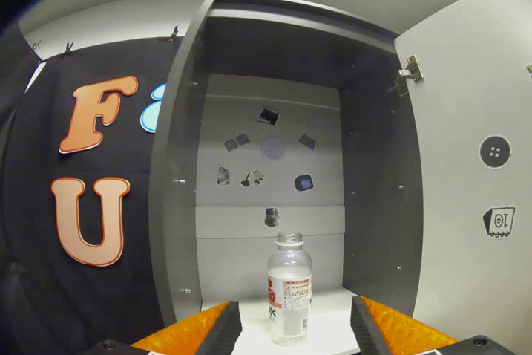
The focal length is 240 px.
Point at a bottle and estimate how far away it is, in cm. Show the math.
Pixel: (290, 261)
Endpoints: (268, 288), (311, 288)
Size in pixels = 311 − 268 = 43 px
True size ≈ 5.7 cm
Distance = focal length × true size / size in pixels = 240 × 5.7 / 43 = 31.8 cm
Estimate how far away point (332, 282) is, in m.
0.56
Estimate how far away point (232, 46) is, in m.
0.36
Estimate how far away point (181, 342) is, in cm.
8.7
